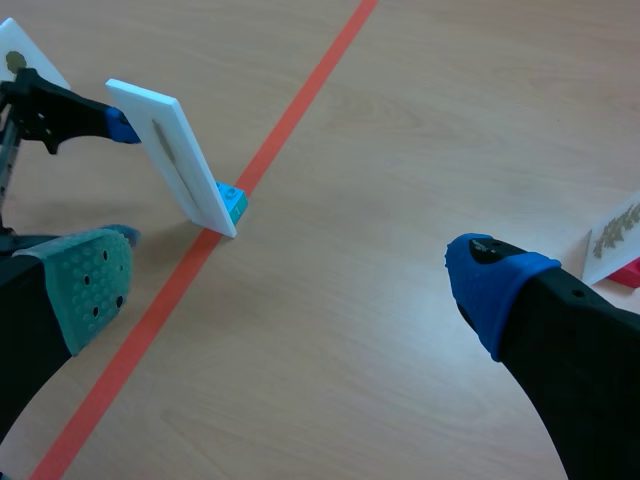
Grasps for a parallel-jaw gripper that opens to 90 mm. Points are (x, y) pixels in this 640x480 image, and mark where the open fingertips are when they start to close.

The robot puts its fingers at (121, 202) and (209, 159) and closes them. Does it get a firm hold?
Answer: No

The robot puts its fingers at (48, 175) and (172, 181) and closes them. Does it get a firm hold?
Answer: No

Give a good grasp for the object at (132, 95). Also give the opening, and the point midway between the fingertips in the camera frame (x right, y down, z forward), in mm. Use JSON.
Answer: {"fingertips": [[117, 113], [205, 145]], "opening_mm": 74, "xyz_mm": [-109, -72, 254]}

